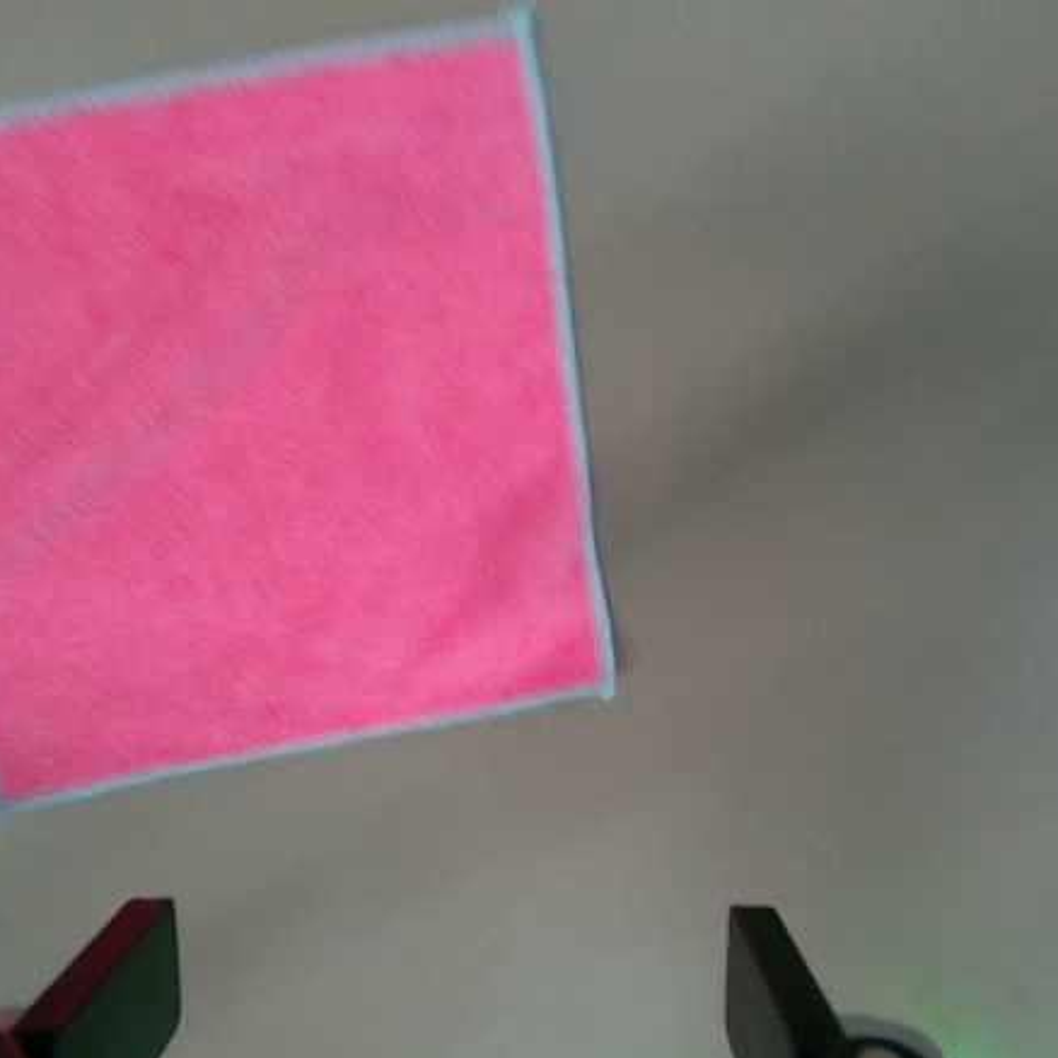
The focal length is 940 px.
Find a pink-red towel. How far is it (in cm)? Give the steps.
Position in the image: (196, 356)
Opposite edges: (133, 82), (260, 754)
Apparent size = √((260 - 133)² + (754 - 82)²) = 684 px
True size ≈ 23.0 cm
Depth = focal length · true size / apparent size = 940 · 23.0 / 684 = 31.6 cm
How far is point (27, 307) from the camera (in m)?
0.29
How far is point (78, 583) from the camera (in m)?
0.33
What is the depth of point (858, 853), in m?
0.41
